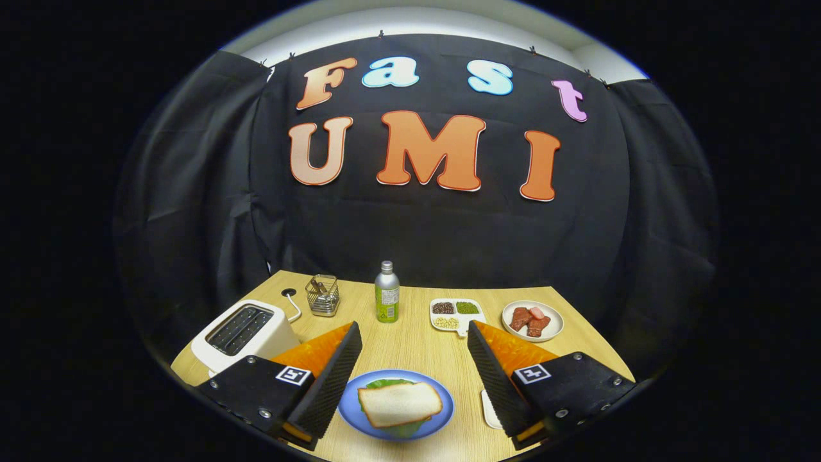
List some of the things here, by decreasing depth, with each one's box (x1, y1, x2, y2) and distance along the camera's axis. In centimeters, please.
1. orange letter: [289, 117, 353, 185]; 68.6 cm
2. orange letter: [520, 130, 561, 201]; 64.6 cm
3. orange letter: [377, 111, 486, 191]; 62.3 cm
4. brown meat piece: [509, 307, 533, 332]; 51.8 cm
5. metal wire basket: [305, 275, 340, 317]; 48.2 cm
6. green silver bottle: [375, 261, 400, 323]; 48.1 cm
7. white divided plate: [502, 300, 564, 343]; 46.9 cm
8. brown meat piece: [527, 316, 550, 337]; 46.5 cm

